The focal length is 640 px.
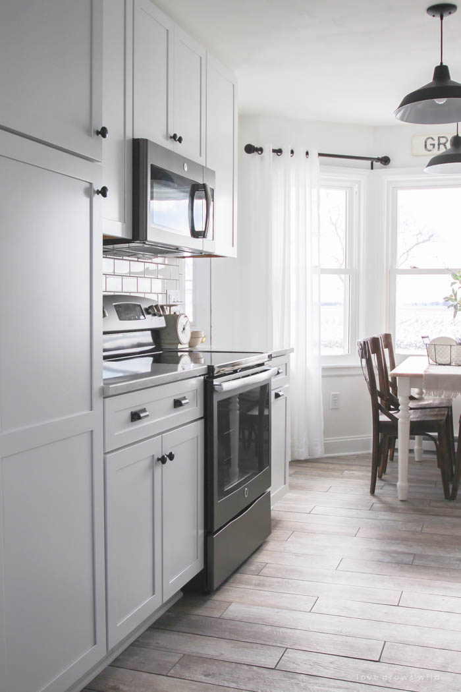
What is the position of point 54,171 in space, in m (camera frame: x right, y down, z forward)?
(-0.45, -0.45, 1.66)

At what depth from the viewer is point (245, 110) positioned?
15.0 feet

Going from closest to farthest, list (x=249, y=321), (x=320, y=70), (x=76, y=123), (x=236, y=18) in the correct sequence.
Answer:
(x=76, y=123) < (x=236, y=18) < (x=320, y=70) < (x=249, y=321)

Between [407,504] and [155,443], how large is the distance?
2139mm

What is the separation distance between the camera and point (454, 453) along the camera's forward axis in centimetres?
459

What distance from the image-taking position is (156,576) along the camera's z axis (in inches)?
85.5

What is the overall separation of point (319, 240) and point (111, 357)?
97.4 inches

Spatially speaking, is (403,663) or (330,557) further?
(330,557)

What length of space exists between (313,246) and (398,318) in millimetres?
1000

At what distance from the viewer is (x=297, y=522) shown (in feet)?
11.3

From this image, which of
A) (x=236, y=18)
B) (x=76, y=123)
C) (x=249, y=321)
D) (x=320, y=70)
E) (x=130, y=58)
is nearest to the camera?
(x=76, y=123)

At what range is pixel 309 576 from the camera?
2.74 metres

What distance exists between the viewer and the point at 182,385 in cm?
235

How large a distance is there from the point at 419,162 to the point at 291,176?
1.09 m

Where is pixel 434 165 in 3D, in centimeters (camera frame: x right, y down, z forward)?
(126, -111, 395)

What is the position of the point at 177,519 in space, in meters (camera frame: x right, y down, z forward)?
(-0.19, 0.63, 2.31)

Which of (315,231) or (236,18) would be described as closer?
(236,18)

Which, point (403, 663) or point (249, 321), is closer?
point (403, 663)

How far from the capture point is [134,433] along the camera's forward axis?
203cm

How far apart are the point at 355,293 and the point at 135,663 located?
11.9 feet

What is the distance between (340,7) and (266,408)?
1906 mm

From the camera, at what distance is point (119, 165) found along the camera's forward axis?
2.50 metres

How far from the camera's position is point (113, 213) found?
8.09ft
